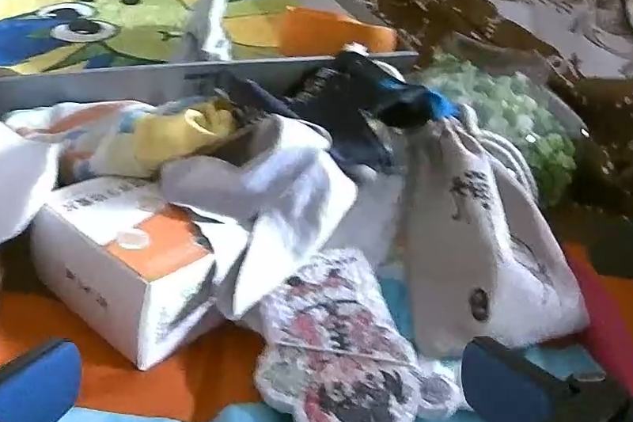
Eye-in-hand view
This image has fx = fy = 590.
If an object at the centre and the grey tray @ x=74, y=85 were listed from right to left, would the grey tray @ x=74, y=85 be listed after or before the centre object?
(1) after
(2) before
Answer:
(1)
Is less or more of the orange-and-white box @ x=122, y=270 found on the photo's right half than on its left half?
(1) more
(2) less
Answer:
(2)
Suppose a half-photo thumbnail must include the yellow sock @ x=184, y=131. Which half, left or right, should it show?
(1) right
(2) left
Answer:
(2)
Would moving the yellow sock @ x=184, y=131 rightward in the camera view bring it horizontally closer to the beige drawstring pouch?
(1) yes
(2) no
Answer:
(1)
